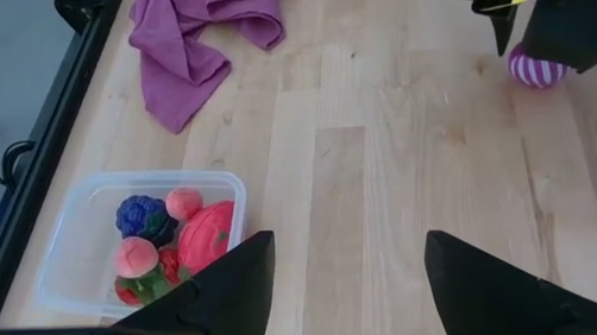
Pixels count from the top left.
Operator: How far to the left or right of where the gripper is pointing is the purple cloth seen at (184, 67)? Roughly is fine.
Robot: Left by 6 in
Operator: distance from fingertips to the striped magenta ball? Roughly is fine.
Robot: 12 in
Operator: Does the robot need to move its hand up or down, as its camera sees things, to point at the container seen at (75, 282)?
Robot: Down
